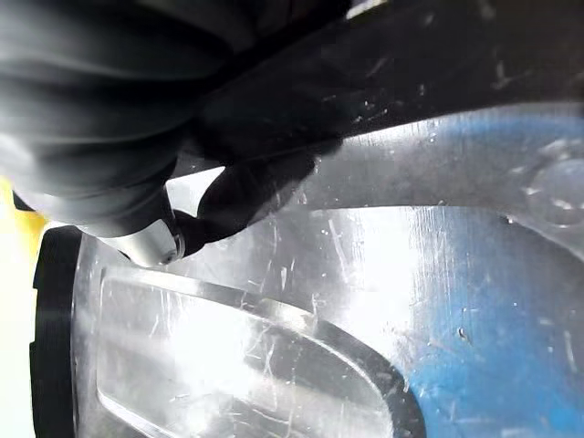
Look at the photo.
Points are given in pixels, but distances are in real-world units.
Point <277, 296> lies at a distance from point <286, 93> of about 3 inches.
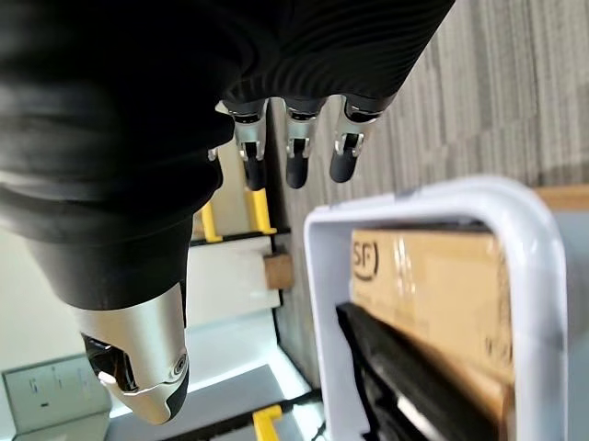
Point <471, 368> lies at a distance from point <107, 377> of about 12 inches.
